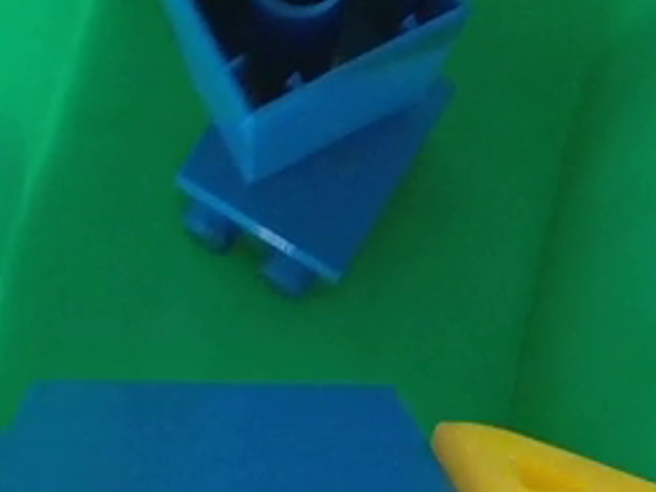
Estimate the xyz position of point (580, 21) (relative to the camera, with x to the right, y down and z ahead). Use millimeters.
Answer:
(49, -45, 205)

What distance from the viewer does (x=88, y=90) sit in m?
0.20

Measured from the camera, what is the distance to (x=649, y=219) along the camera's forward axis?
0.15 m

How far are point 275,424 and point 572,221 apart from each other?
0.10 metres

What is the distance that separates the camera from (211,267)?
193 millimetres

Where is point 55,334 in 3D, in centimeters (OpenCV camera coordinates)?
(-5.2, 1.7, 18.9)

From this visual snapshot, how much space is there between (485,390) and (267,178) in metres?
0.06

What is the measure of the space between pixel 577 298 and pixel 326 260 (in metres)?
0.04

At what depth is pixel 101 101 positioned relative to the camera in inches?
7.68

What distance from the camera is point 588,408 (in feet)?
0.51

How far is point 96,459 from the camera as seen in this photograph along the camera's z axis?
0.278ft

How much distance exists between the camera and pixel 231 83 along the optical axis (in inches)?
4.83

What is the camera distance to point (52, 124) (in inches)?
7.52

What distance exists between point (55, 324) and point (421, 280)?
2.78 inches

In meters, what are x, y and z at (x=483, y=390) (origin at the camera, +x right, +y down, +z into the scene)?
(0.028, 0.027, 0.195)

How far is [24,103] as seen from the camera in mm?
170

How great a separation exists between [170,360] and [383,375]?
0.131 ft
